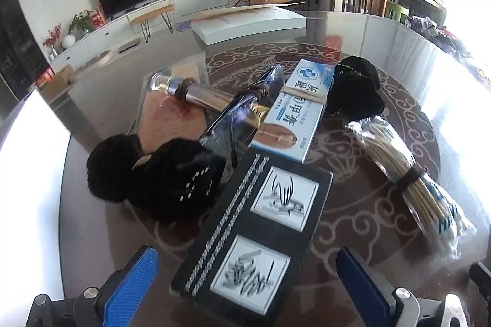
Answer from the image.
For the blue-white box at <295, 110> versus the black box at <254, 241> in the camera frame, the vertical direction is up.
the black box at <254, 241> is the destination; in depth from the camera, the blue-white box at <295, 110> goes closer
